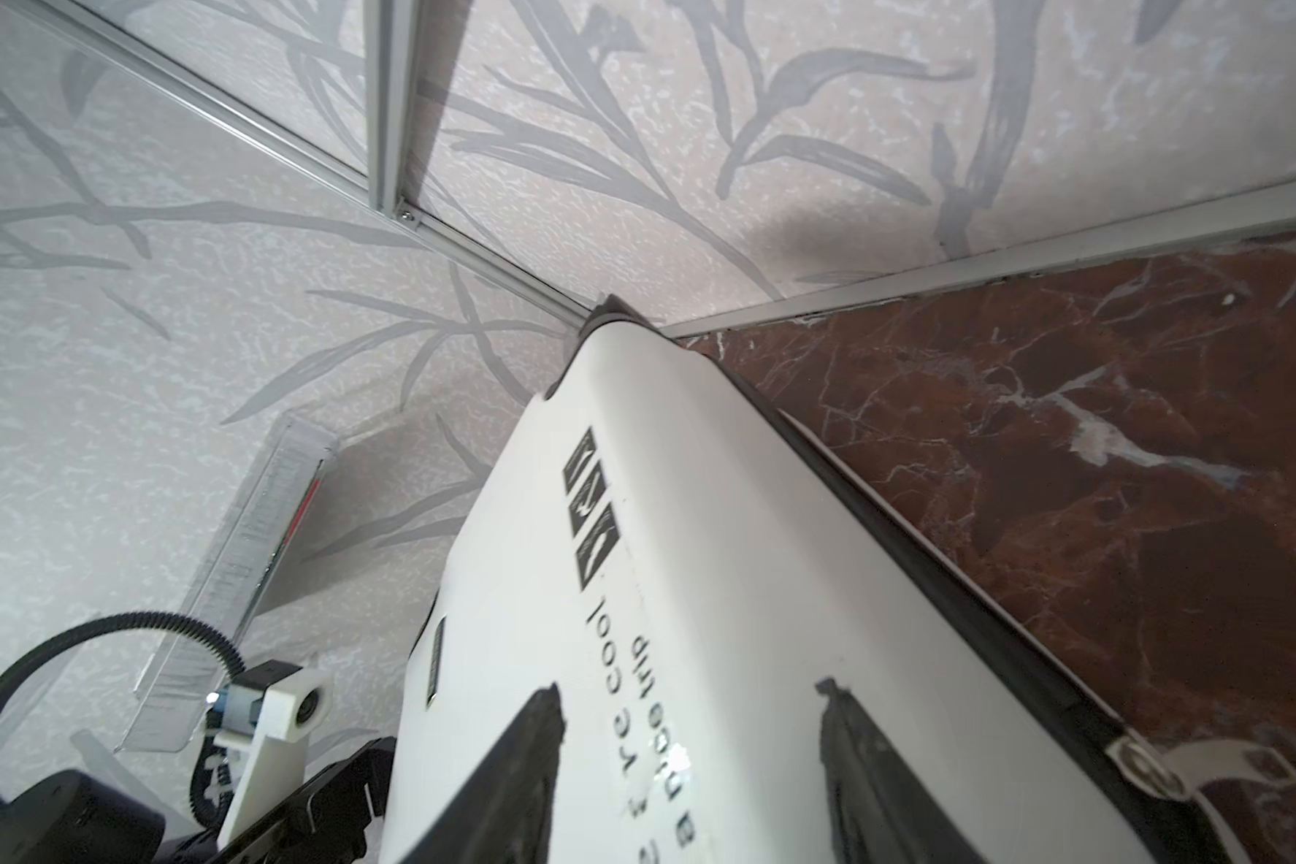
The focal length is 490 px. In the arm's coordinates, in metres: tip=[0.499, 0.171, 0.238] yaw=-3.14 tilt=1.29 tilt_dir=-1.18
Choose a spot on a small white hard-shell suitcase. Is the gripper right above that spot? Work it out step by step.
Small white hard-shell suitcase: at (712, 670)
Going straight down, the gripper lands at: (788, 725)
Error right in the picture ≈ -0.017 m
Error up in the picture ≈ 0.012 m
Picture right, in the arm's axes = (cos(yaw), sin(yaw)) = (cos(-3.14), sin(-3.14)) = (-1.000, -0.002)
Picture up, in the arm's axes = (-sin(yaw), cos(yaw)) = (0.002, -1.000)
Move = error right · picture right + error up · picture up = -0.017 · (-1.000, -0.002) + 0.012 · (0.002, -1.000) = (0.017, -0.012) m
Goal = tip + move = (0.499, 0.171) + (0.017, -0.012) = (0.516, 0.159) m
Distance to move = √(0.017² + (-0.012)²) = 0.021 m
Lined up (within 0.02 m)? 0.021 ≥ 0.02, so no
